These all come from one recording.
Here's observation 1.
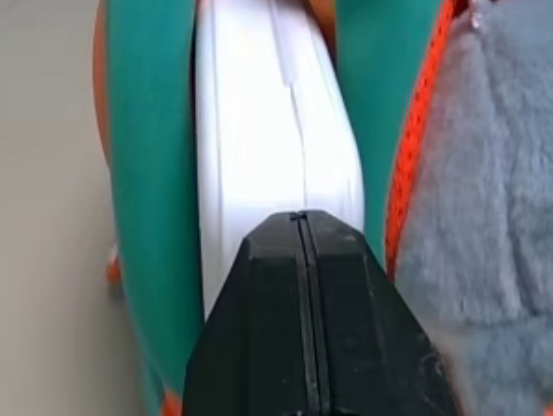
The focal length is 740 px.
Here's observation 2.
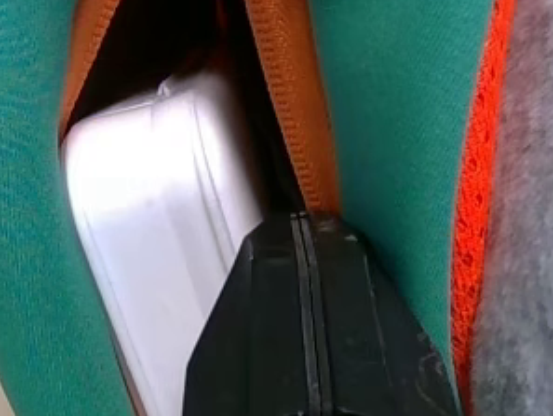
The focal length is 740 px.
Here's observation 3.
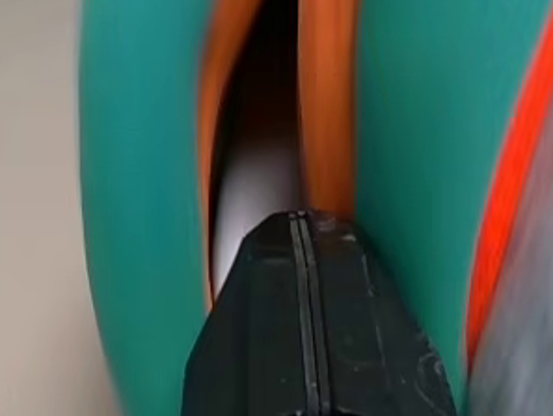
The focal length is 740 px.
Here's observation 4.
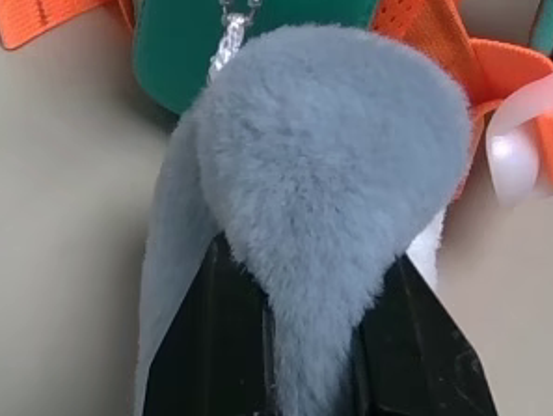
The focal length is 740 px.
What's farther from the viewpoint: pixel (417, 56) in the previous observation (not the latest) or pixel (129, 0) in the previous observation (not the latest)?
Pixel (129, 0) in the previous observation (not the latest).
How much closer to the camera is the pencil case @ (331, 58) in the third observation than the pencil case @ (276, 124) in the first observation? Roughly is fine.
46 mm.
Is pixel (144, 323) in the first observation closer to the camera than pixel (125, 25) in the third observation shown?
No.
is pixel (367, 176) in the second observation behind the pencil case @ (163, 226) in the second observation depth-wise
No.
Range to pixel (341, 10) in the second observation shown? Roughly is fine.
About 104 mm.
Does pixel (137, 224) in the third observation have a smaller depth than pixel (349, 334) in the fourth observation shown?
No.
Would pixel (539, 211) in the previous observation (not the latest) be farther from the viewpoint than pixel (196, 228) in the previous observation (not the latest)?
No.
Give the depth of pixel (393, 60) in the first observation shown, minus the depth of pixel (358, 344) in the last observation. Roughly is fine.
77 mm.
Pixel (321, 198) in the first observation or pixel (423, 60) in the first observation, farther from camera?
Pixel (423, 60) in the first observation.
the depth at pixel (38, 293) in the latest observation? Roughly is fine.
About 180 mm.
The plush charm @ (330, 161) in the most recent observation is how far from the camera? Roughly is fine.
About 105 mm.
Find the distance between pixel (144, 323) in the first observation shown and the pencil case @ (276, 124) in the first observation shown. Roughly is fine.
About 70 mm.
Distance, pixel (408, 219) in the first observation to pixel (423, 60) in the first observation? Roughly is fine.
About 36 mm.
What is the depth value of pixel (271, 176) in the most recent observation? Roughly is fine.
About 104 mm.
